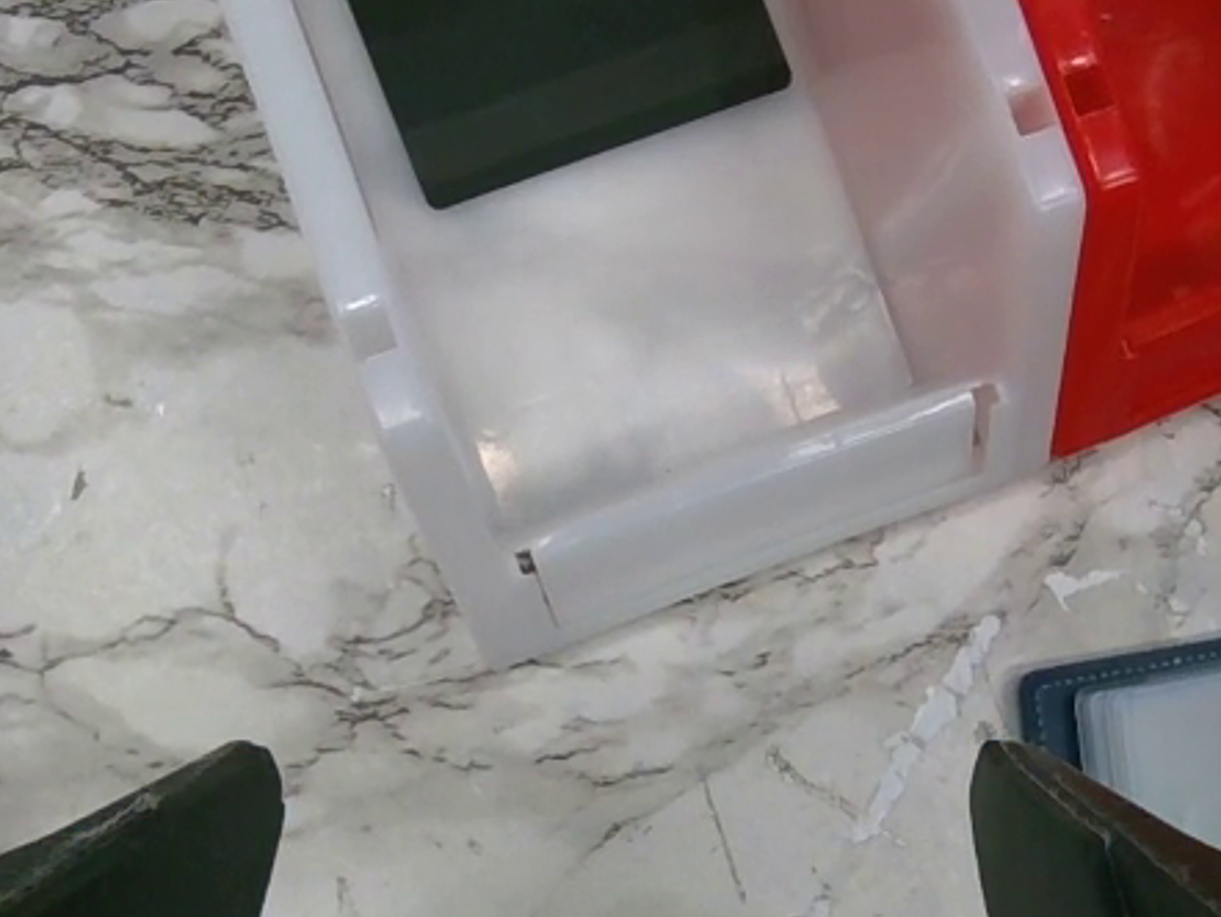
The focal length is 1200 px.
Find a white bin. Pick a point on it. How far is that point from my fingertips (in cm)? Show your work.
Where the fingertips would meet: pixel (630, 771), depth: about 14.9 cm
White bin: pixel (714, 343), depth: about 26.4 cm
Forward = object depth - fingertip depth = 26.4 - 14.9 = 11.5 cm
Right of the fingertips: about 1.3 cm
Down from the fingertips: about -7.9 cm
Distance = sqrt(forward^2 + right^2 + down^2) = sqrt(11.5^2 + 1.3^2 + (-7.9)^2) = 14.0 cm
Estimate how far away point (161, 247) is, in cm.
25.3
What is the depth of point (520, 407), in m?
0.260
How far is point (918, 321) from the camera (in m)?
0.260
